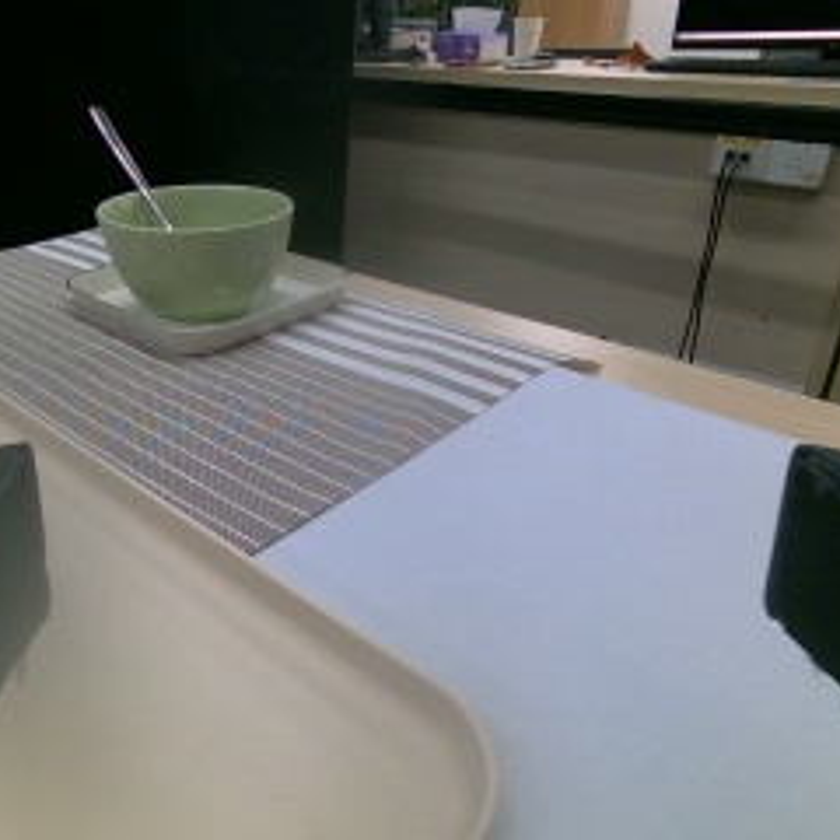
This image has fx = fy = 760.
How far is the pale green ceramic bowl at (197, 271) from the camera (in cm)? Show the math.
Actual size ~ 10.1 cm
Opposite edges: (110, 253), (285, 253)
Apparent size = 285 - 110 = 175 px
Depth = focal length * actual size / apparent size = 760 * 10.1 / 175 = 43.9 cm
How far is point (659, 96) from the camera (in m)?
1.09
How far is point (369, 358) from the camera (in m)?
0.43
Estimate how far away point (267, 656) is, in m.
0.23
